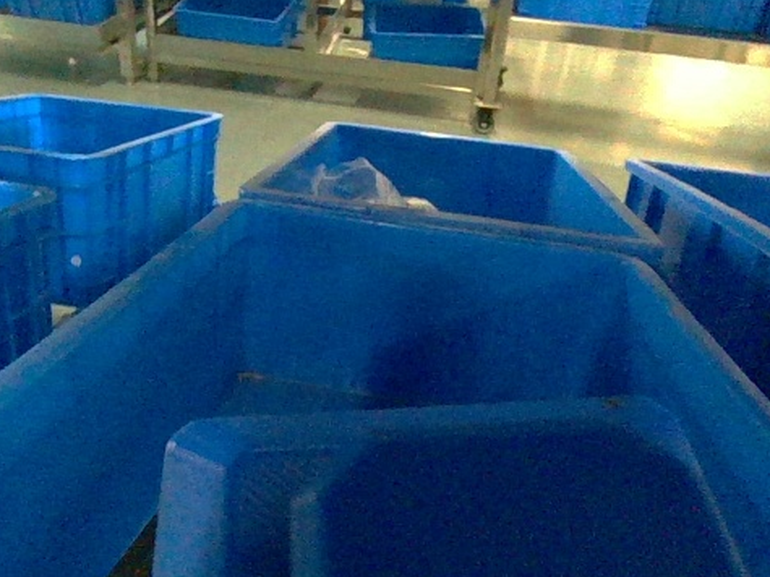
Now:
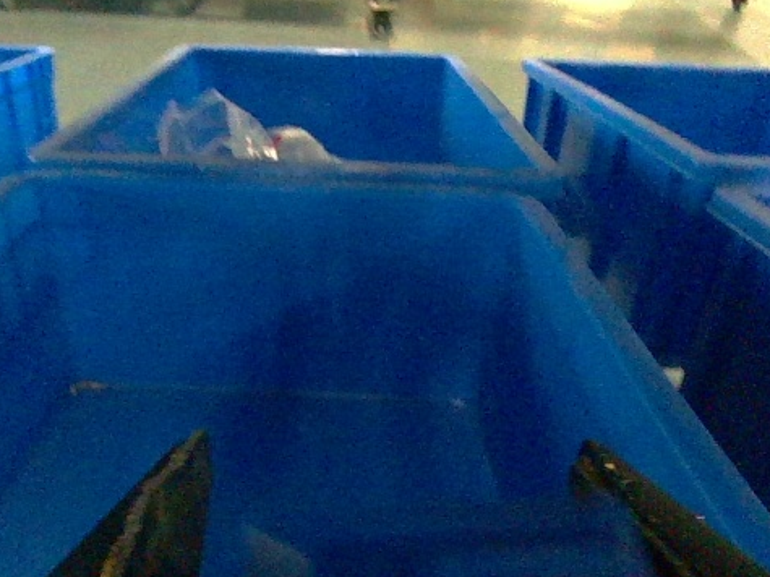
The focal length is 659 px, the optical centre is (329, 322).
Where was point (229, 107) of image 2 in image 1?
[375, 173]
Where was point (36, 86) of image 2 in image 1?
[206, 143]
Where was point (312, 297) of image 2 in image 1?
[446, 322]
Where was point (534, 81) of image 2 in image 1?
[635, 177]
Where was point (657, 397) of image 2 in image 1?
[738, 386]
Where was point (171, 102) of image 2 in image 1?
[321, 166]
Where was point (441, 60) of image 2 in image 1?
[553, 153]
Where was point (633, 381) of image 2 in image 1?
[720, 375]
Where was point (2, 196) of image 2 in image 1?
[229, 214]
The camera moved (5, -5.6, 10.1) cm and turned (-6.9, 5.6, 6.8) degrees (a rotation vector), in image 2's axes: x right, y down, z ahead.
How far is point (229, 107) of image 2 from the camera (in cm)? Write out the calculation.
Same point in image 1: (375, 173)
Lens distortion: small
Without the rotation = (375, 173) rotated by (6.9, -5.6, -6.8) degrees = (288, 86)
Shift in x = 288 - 229 = 59 px
Pixels from centre = 288 - 329 = -41 px
Depth = (focal length * move right - pixels from centre * move ahead) / shift = (659 * 5 - (-41) * 10.1) / 59 = (3295 - (-414.1)) / 59 = 3709.1 / 59 = 62.9 cm
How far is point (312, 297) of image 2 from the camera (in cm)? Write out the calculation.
Same point in image 1: (446, 322)
Lens distortion: small
Without the rotation = (446, 322) rotated by (6.9, -5.6, -6.8) degrees = (376, 233)
Shift in x = 376 - 312 = 64 px
Pixels from centre = 376 - 329 = 47 px
Depth = (focal length * move right - pixels from centre * move ahead) / shift = (659 * 5 - 47 * 10.1) / 64 = (3295 - 474.7) / 64 = 2820.3 / 64 = 44.1 cm
